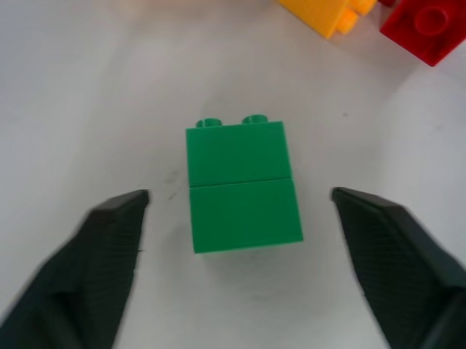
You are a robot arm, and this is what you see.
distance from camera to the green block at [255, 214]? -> around 93 mm
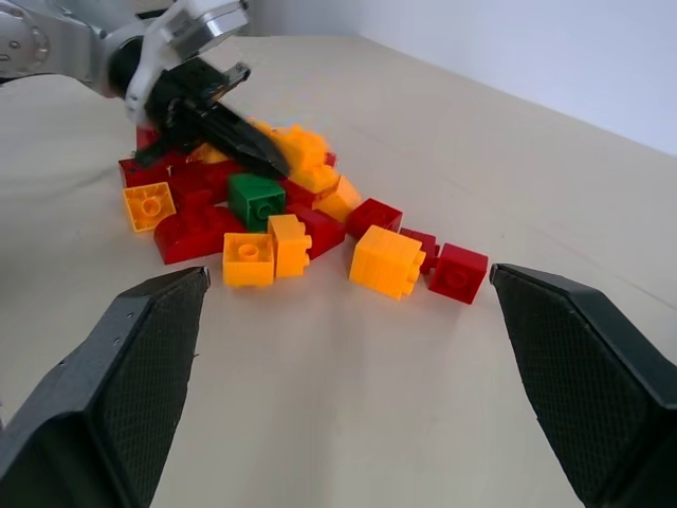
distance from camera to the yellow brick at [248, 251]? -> around 265 mm
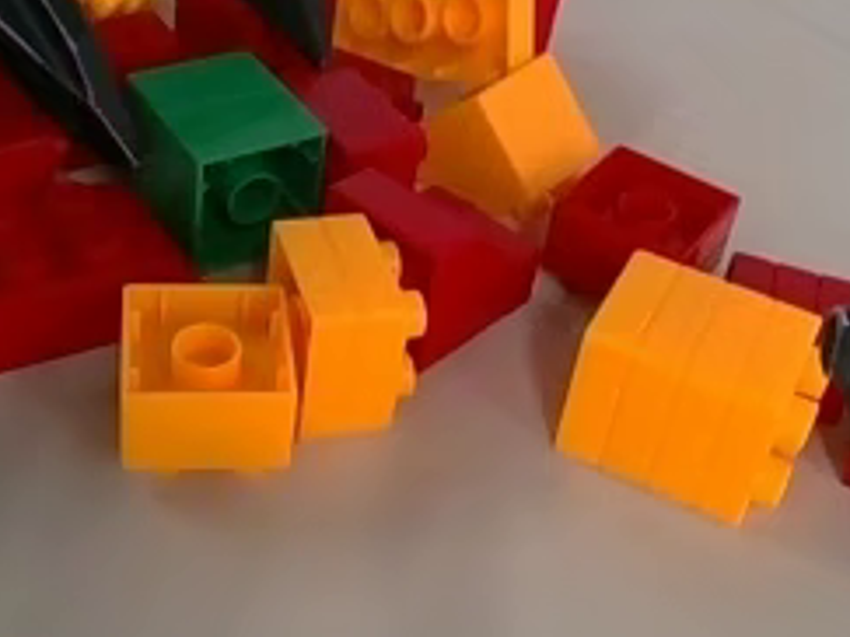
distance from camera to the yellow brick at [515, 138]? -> around 309 mm
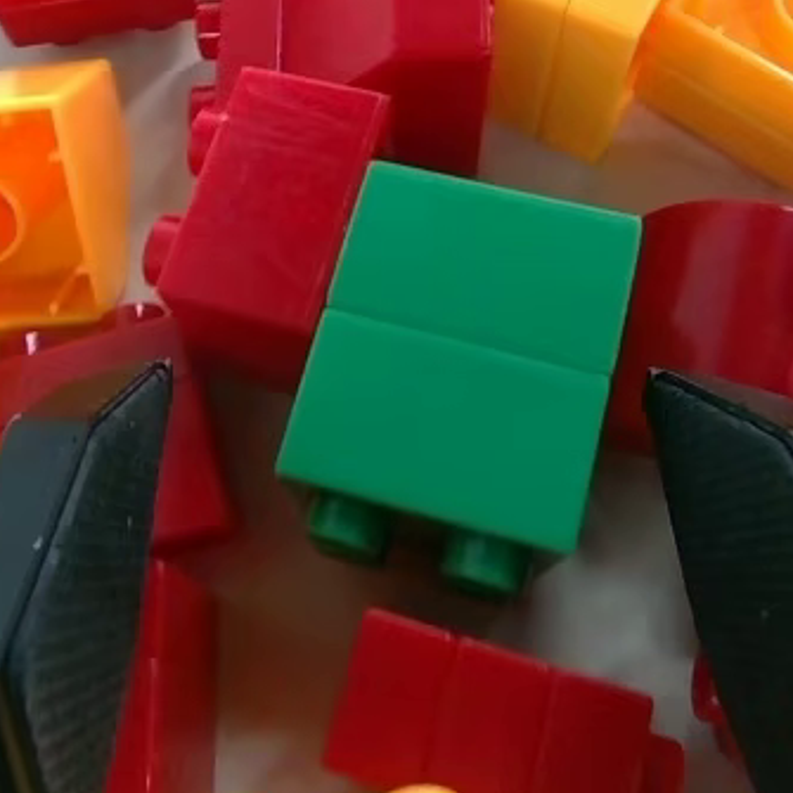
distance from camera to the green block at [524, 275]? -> around 98 mm
